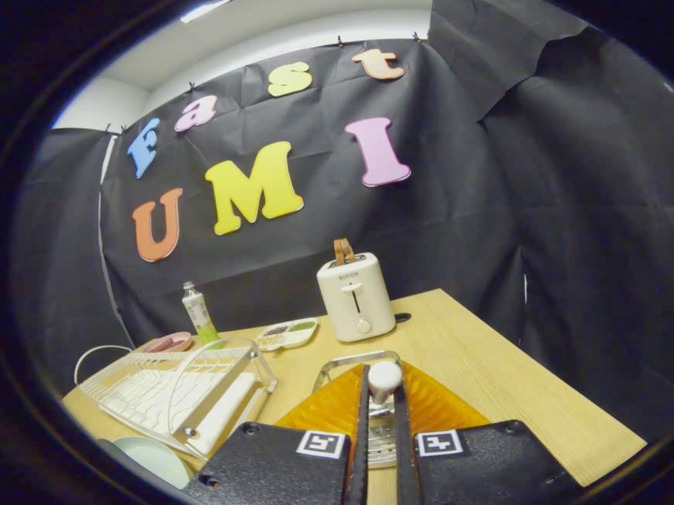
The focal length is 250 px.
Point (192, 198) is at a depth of eighty-one centimetres.
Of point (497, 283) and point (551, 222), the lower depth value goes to point (551, 222).
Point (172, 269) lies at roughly eighty-one centimetres from the camera.
